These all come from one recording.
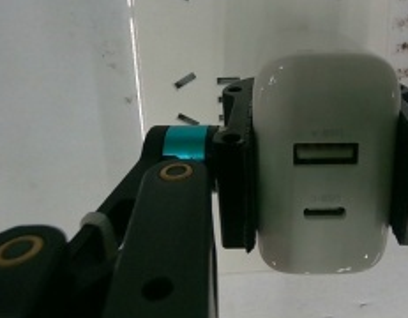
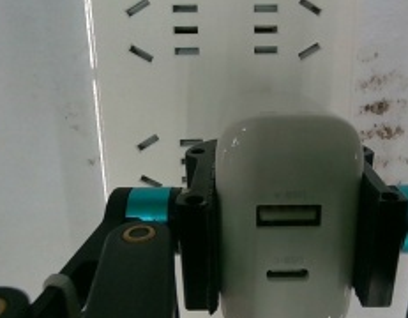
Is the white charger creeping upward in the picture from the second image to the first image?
yes

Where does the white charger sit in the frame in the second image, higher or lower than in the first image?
lower

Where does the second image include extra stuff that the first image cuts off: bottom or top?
top

